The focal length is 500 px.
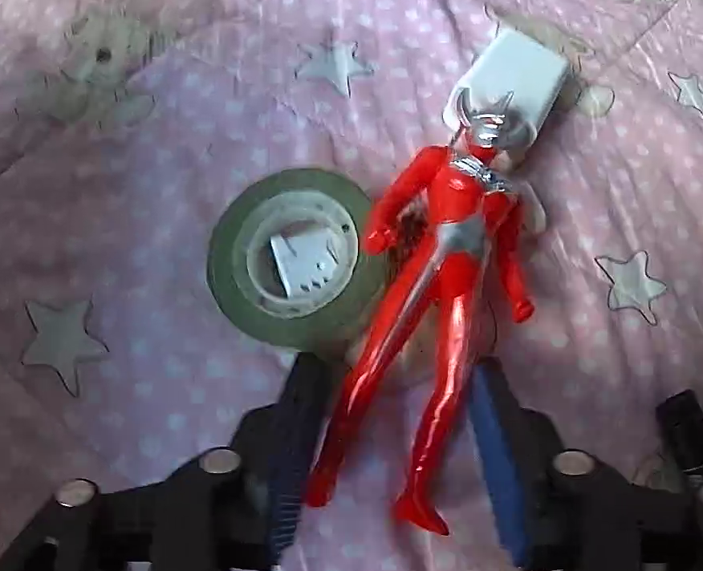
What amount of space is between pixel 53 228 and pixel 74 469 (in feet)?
0.235

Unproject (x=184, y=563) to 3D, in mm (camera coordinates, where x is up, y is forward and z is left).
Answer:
(-39, 59, 24)

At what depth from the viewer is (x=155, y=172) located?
0.142 meters

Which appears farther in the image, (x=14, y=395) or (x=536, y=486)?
(x=14, y=395)

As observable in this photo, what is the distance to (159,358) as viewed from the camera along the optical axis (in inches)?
4.89

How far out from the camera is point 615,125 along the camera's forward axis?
16.8 cm

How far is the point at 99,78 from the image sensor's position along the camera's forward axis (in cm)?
15.2

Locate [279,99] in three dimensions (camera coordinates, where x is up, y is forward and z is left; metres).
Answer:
(0.061, 0.155, 0.025)

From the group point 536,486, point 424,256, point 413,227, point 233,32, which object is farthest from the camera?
point 233,32

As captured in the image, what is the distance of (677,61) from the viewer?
19.3cm

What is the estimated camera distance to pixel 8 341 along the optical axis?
120mm

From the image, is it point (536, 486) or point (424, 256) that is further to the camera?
point (424, 256)

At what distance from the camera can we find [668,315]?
0.142 meters

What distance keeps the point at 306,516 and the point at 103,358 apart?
6.8 cm

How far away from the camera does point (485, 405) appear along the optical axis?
0.332 feet

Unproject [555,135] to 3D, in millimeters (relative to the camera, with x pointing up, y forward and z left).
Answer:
(54, 163, -74)

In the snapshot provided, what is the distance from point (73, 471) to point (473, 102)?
0.520ft

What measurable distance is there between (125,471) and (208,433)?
2.6cm

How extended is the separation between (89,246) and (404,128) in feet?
0.351

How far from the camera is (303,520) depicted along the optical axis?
0.114 metres

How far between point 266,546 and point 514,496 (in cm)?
4.1

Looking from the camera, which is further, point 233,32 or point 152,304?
point 233,32

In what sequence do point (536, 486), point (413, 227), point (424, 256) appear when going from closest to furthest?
1. point (536, 486)
2. point (424, 256)
3. point (413, 227)
